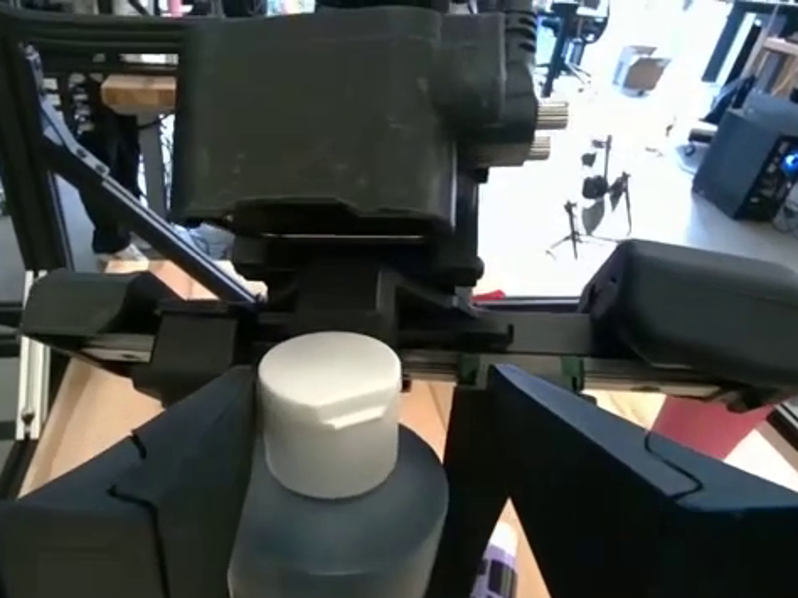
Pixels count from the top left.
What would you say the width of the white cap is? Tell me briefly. Something like 0.9 inches.
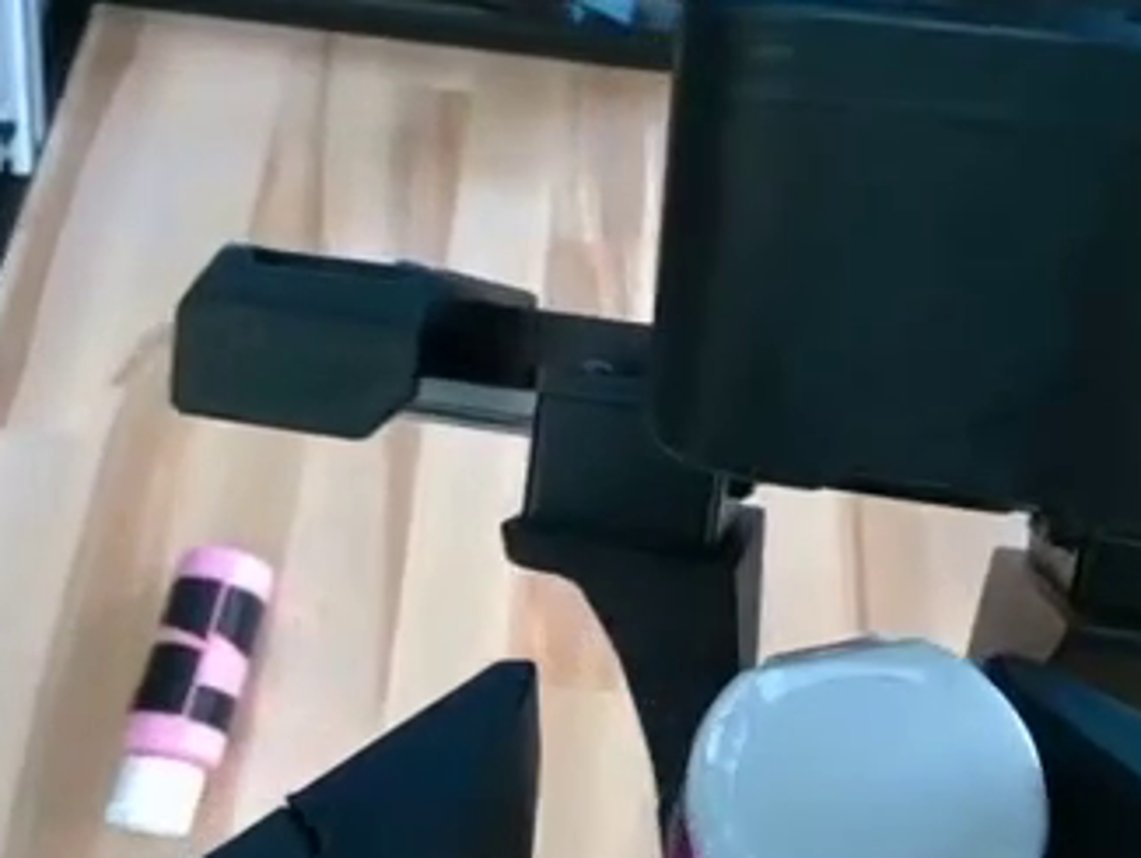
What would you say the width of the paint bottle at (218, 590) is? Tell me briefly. Something like 1.3 inches.
